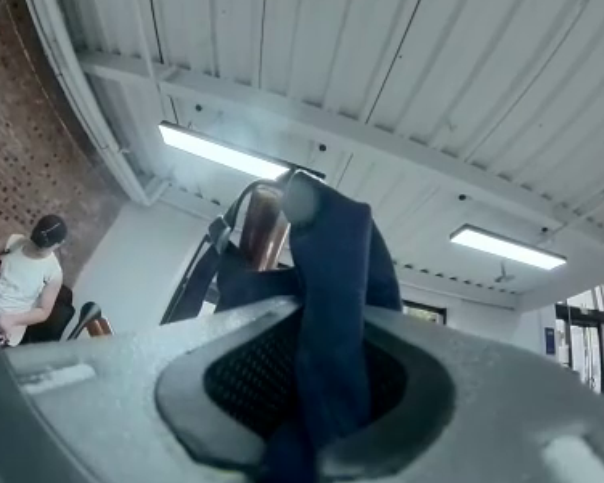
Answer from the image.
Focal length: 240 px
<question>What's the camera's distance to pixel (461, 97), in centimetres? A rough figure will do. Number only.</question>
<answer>95</answer>
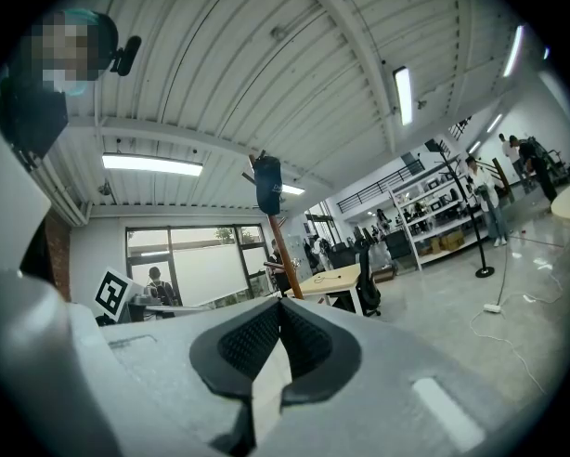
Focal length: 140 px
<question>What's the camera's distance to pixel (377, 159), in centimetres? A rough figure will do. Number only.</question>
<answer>291</answer>
